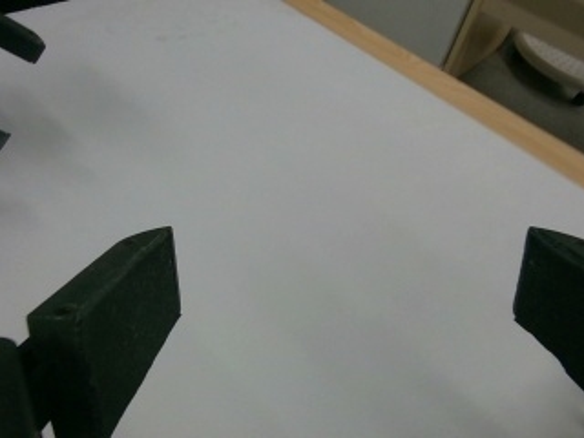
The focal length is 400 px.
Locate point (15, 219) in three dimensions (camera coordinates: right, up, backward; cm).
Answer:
(-19.1, -0.1, -28.3)

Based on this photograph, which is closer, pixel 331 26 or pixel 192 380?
pixel 192 380

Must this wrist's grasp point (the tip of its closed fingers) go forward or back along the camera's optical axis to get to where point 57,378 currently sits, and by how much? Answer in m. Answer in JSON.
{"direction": "back", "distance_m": 0.047}

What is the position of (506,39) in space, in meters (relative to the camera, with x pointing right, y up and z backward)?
(0.986, 0.826, -1.757)

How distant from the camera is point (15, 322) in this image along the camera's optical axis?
241 mm

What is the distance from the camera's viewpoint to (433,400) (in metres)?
0.236

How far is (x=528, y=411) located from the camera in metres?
0.237

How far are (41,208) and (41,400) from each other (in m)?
0.269

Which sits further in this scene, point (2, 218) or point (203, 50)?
point (203, 50)

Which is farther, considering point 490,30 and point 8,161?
point 490,30

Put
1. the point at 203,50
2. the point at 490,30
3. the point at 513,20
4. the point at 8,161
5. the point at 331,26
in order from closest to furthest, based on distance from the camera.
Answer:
the point at 8,161, the point at 203,50, the point at 331,26, the point at 513,20, the point at 490,30

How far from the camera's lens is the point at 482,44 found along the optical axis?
1.548m

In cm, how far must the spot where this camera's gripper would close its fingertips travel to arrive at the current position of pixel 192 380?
16.1

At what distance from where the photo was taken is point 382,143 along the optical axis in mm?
374

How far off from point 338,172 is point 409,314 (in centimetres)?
13.6

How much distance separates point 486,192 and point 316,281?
0.612 ft

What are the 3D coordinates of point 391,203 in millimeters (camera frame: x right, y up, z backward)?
(84, 13, -329)

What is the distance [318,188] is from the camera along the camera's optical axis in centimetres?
33.0

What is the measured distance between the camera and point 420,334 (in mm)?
261

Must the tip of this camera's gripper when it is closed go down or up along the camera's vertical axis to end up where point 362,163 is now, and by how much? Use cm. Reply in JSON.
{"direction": "up", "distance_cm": 5.6}

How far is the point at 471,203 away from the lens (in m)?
0.339

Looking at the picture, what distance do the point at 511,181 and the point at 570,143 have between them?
1343 mm

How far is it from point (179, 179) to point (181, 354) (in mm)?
141

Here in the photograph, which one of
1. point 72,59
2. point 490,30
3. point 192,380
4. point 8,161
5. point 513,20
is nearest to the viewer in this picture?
point 192,380

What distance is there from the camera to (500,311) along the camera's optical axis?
27.7 centimetres

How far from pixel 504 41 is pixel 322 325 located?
198.4cm

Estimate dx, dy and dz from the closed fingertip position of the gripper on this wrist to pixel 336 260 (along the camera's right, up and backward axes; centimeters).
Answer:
(1.8, -2.4, -17.8)
